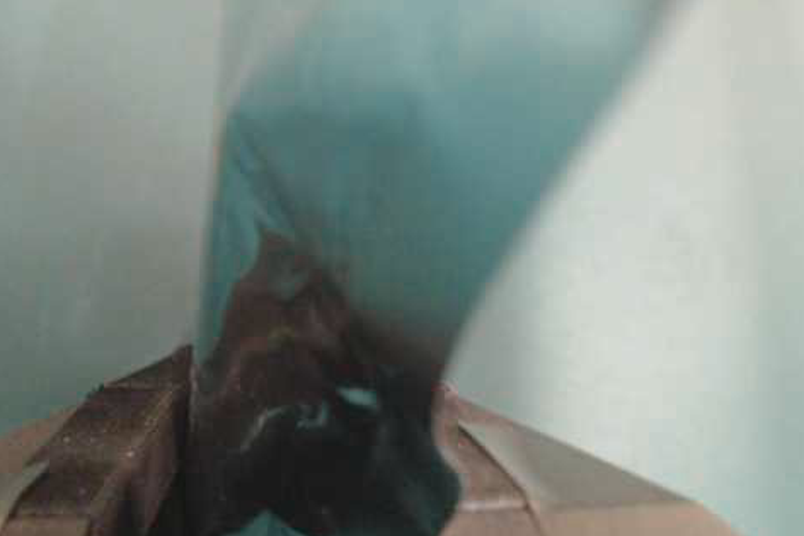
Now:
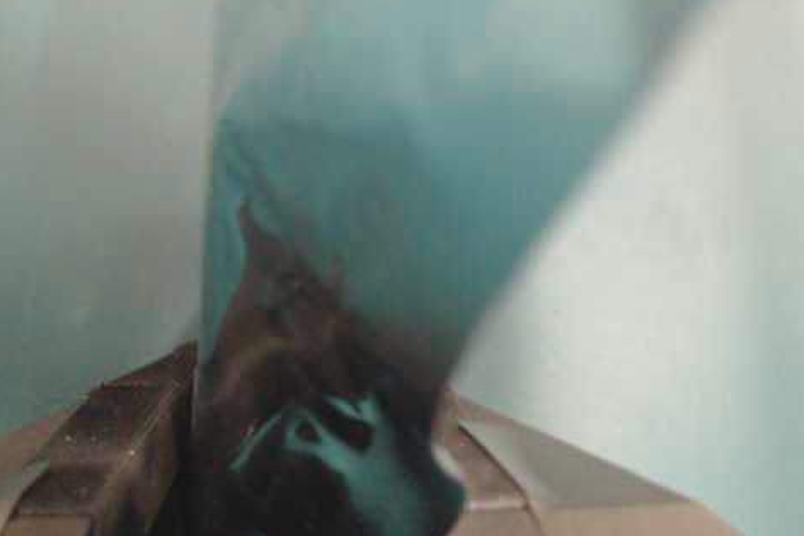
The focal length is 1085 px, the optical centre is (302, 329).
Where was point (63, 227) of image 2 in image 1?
[64, 231]
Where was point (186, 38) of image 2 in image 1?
[190, 45]
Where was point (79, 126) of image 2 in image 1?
[81, 132]
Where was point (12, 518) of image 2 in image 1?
on the gripper
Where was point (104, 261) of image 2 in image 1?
[104, 266]
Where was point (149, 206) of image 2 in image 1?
[150, 212]
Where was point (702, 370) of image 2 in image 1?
[707, 380]
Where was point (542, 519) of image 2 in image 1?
on the gripper
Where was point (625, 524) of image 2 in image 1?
on the gripper
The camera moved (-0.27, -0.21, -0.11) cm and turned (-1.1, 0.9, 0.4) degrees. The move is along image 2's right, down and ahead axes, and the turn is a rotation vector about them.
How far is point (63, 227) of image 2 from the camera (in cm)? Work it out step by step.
Same point in image 1: (64, 231)
Lens distortion: small
With the camera's turn undone = (64, 231) rotated by (1.1, -0.9, -0.4) degrees = (45, 211)
Parallax in x = 45 - 63 = -18 px
Pixels from centre = 45 - 302 = -257 px
Depth = (focal length * move right - pixels from centre * move ahead) / parallax = (1085 * (-0.27) - (-257) * (-0.11)) / (-18) = (-292.95 - 28.27) / (-18) = -321.22 / (-18) = 17.8 cm
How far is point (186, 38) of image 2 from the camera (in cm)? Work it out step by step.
Same point in image 1: (190, 45)
Lens distortion: small
With the camera's turn undone = (190, 45) rotated by (1.1, -0.9, -0.4) degrees = (170, 23)
Parallax in x = 170 - 186 = -16 px
Pixels from centre = 170 - 302 = -132 px
Depth = (focal length * move right - pixels from centre * move ahead) / parallax = (1085 * (-0.27) - (-132) * (-0.11)) / (-16) = (-292.95 - 14.52) / (-16) = -307.47 / (-16) = 19.2 cm
